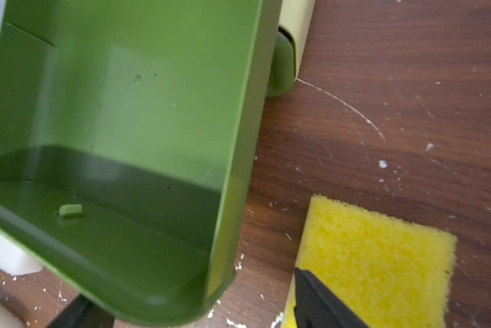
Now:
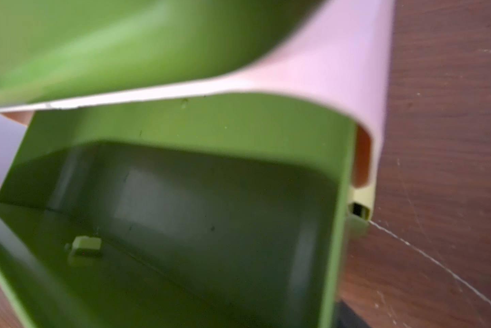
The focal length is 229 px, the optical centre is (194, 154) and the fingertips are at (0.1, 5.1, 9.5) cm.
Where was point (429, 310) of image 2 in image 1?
[326, 125]
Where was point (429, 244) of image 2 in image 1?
[333, 87]
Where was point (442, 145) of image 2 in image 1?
[350, 26]
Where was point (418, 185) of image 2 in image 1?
[331, 53]
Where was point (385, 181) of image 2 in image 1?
[311, 52]
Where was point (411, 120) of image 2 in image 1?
[334, 10]
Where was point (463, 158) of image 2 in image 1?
[360, 33]
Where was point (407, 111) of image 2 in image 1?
[333, 4]
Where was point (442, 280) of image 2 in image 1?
[337, 107]
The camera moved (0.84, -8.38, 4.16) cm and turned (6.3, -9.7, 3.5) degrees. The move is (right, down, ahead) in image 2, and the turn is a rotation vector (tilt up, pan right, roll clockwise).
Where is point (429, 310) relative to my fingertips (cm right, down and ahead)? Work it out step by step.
Match in image 1: (326, 125)
Lens distortion: small
Corrected for the turn = (326, 125) rotated by (-6.3, 9.7, -3.5) degrees = (380, 138)
Shift in y = 138 - 310 = -172 px
Pixels from centre = 138 - 154 = -16 px
Depth = (focal length * move down - pixels from centre * move ahead) / shift = (229 * (-8.38) - (-16) * 4.16) / (-172) = (-1919.02 - (-66.56)) / (-172) = -1852.46 / (-172) = 10.8 cm
Right of the camera: about 11.1 cm
Down from the camera: about 6.9 cm
From the fingertips = (right, down, depth) - fingertips = (11.1, 6.9, 10.8) - (0.1, 5.1, 9.5) = (11.0, 1.8, 1.3) cm
Between the fingers? no
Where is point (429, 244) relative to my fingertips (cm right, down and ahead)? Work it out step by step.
Match in image 1: (333, 87)
Lens distortion: small, but non-square pixels can throw off triangulation
Depth: about 12.4 cm
Right of the camera: about 12.8 cm
Down from the camera: about 4.6 cm
From the fingertips = (right, down, depth) - fingertips = (12.8, 4.6, 12.4) - (0.1, 5.1, 9.5) = (12.7, -0.5, 2.9) cm
Between the fingers? no
